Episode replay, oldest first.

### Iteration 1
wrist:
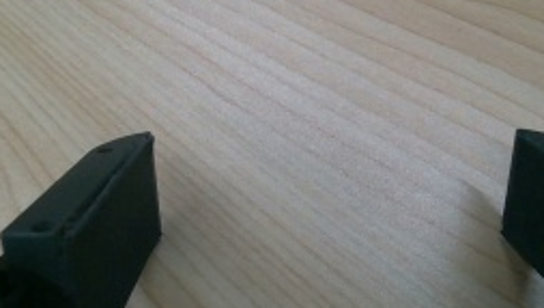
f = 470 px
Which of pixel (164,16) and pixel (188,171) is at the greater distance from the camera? Pixel (164,16)

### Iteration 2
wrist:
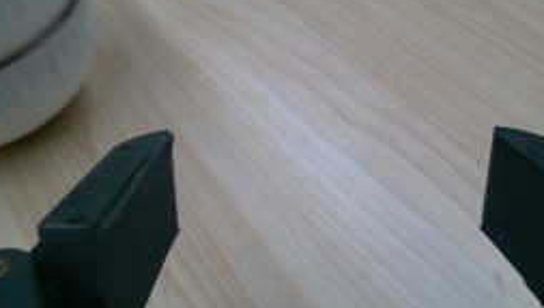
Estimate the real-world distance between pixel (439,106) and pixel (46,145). 0.192 meters

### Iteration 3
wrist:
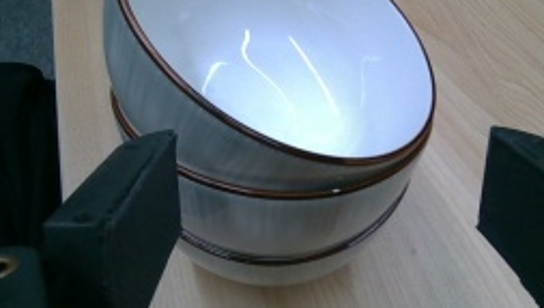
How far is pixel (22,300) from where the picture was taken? 0.059 meters
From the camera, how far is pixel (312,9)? 0.179 meters
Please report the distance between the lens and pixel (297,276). 0.170 meters

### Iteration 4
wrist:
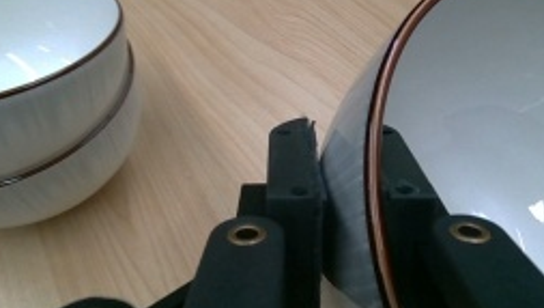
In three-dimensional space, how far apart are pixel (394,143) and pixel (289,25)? 0.250 meters
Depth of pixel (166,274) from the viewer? 0.220 meters
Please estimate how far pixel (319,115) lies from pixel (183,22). 0.124 meters

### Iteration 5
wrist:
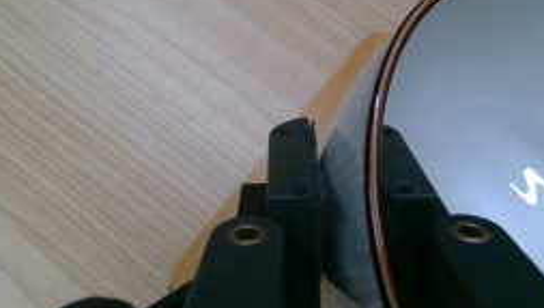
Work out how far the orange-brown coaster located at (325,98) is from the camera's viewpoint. 0.185 meters

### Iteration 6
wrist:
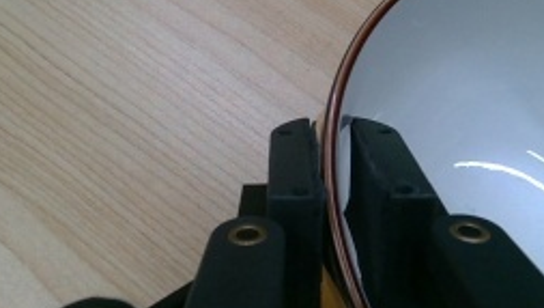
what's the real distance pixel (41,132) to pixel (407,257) 0.125 meters
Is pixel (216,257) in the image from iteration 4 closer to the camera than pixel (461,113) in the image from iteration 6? Yes
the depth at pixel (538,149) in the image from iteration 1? 0.076 meters
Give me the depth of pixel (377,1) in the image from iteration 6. 0.179 meters
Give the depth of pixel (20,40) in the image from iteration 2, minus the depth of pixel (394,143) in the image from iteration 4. 0.071 meters
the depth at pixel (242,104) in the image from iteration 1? 0.118 meters
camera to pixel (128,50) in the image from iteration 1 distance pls 0.126 meters
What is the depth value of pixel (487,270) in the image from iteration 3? 0.225 meters
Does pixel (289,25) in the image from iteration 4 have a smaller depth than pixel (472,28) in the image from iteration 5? No
